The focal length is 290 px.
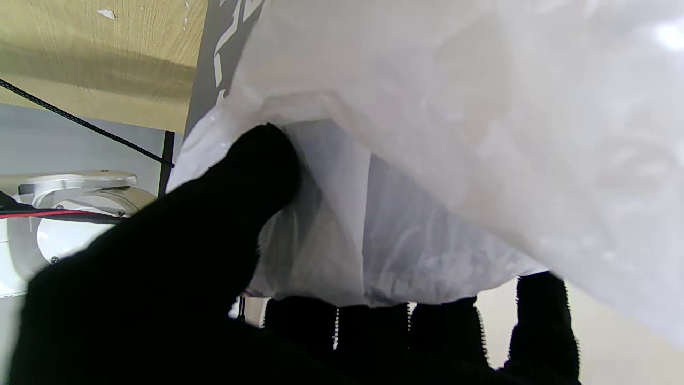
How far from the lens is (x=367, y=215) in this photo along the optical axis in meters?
0.091

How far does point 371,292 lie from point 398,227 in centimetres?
2.2

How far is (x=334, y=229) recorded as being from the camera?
0.090 m

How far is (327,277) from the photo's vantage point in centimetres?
9.1

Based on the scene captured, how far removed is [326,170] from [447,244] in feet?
0.146

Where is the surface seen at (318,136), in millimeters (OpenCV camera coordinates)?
(-8, -19, 94)

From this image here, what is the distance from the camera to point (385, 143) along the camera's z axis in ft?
0.316

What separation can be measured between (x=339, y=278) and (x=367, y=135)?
47 millimetres

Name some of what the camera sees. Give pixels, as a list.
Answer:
- bin wall (224,48)
- bag (454,133)

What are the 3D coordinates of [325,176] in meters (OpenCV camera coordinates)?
(-0.006, -0.006, 0.092)

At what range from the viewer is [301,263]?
9.2cm

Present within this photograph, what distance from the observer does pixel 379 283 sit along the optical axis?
91mm

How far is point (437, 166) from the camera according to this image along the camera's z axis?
3.70 inches

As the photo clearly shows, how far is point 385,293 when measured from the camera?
92 mm

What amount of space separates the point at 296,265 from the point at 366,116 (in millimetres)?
54
